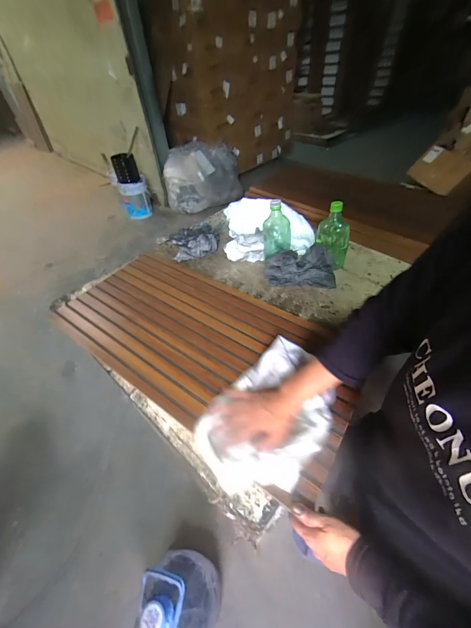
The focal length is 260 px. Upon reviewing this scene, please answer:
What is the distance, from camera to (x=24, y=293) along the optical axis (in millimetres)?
1923

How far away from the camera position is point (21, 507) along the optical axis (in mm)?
1073

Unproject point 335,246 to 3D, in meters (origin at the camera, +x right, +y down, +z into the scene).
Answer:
(0.297, -0.200, 0.764)

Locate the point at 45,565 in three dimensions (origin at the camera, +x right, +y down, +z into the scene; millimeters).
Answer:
(-718, 949, 976)

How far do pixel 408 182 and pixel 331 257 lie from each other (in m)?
2.124

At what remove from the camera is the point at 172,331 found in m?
0.651

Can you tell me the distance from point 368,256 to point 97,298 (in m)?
0.868

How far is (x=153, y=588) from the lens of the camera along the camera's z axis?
0.627 metres

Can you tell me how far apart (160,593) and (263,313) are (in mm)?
738

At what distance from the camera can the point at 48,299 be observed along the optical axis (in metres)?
1.947

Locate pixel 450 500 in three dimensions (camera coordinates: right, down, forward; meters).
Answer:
(0.169, 0.146, 0.202)

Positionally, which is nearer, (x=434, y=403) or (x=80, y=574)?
(x=434, y=403)

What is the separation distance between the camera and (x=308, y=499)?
1.350 ft

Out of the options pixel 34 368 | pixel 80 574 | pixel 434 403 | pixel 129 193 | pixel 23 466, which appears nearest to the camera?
pixel 434 403

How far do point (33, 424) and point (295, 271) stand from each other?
1.525 m

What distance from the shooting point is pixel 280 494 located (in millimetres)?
409

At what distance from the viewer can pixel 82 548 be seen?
3.309 feet

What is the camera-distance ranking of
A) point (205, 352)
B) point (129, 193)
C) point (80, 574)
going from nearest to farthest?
point (205, 352) < point (80, 574) < point (129, 193)

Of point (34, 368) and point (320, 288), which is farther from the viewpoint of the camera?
point (34, 368)

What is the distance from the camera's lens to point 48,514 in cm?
107.2

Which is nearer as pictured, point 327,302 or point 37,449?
point 327,302

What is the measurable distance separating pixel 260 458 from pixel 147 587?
521mm

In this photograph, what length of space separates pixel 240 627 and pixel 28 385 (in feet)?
4.830
